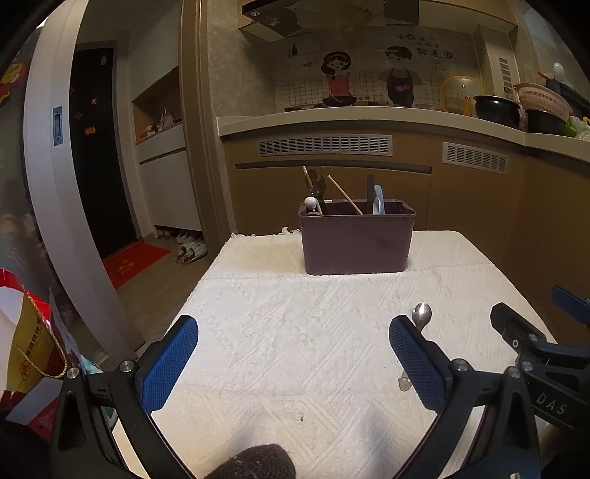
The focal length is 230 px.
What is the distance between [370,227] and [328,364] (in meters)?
0.21

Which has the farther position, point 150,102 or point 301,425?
point 150,102

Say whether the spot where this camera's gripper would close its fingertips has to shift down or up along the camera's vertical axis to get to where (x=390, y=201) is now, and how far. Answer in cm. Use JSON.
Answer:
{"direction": "up", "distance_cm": 12.6}

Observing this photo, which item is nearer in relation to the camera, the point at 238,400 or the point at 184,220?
the point at 238,400

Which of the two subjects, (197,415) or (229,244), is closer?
(197,415)

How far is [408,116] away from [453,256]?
536mm

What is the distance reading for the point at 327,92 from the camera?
118.4 centimetres

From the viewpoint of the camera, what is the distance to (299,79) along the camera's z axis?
3.943 feet

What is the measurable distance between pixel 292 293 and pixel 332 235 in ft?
0.35

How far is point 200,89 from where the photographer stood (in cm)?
79.5

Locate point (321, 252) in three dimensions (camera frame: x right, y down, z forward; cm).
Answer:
(4.4, 0.2, 35.5)

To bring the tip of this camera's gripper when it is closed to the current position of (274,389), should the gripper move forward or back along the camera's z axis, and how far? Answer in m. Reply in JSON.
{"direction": "forward", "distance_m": 0.072}

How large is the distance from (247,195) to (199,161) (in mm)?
305

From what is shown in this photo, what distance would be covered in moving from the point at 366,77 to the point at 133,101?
2001 millimetres

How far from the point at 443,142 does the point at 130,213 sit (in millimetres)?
2504

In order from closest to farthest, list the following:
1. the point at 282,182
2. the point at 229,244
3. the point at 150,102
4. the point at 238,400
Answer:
the point at 238,400 → the point at 229,244 → the point at 282,182 → the point at 150,102

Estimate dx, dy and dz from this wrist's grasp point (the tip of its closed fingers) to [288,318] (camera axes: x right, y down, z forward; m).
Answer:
(-0.007, 0.056, 0.167)

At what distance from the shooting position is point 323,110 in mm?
736

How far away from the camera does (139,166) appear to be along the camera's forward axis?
5.548 feet

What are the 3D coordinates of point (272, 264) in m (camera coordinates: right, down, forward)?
(-0.039, 0.025, 0.424)

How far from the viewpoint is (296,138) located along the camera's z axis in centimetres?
86.3

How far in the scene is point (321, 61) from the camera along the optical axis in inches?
42.44

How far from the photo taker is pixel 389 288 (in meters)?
0.33

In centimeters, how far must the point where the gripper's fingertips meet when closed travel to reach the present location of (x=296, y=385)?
12.9

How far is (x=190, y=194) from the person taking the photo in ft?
5.02

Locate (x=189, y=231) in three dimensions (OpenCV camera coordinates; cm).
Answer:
(-90.7, -17.3, 183.6)

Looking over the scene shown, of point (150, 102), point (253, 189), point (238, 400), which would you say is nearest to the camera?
point (238, 400)
